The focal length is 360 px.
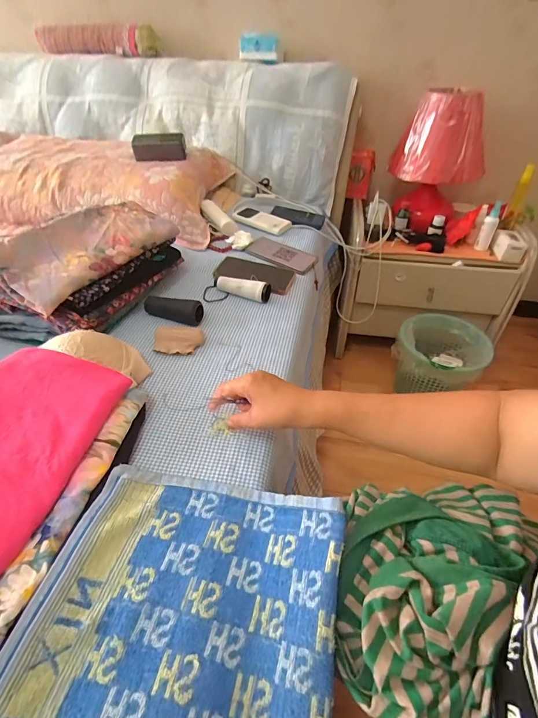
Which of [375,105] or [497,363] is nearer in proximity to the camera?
[375,105]

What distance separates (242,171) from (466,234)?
70.5cm

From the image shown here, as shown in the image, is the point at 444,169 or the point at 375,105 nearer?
the point at 444,169

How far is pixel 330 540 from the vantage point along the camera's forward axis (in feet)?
1.158

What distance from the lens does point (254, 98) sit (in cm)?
99.3

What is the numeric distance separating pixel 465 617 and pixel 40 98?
151.7cm

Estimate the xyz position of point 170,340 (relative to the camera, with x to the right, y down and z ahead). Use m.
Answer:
(-0.162, -0.031, 0.588)

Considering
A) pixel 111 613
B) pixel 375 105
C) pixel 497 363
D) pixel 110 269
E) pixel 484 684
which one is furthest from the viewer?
pixel 497 363

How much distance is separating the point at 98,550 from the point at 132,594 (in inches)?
2.28

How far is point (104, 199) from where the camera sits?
2.732 feet

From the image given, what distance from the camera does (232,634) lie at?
323 millimetres

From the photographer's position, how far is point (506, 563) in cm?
32.6

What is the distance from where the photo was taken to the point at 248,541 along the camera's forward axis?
38.1cm

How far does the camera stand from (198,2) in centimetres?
113.2

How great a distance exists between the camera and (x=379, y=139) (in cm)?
131.3

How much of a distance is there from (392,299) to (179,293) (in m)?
0.691

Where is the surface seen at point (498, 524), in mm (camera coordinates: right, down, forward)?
(241, 174, 375)

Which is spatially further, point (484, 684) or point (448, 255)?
point (448, 255)

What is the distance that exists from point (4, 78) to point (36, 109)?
141mm

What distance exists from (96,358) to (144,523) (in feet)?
0.751

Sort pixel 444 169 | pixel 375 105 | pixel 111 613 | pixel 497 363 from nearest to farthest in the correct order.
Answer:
1. pixel 111 613
2. pixel 444 169
3. pixel 375 105
4. pixel 497 363

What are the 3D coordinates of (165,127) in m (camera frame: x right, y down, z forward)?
(-0.305, -0.678, 1.049)

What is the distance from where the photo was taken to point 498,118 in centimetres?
101.3
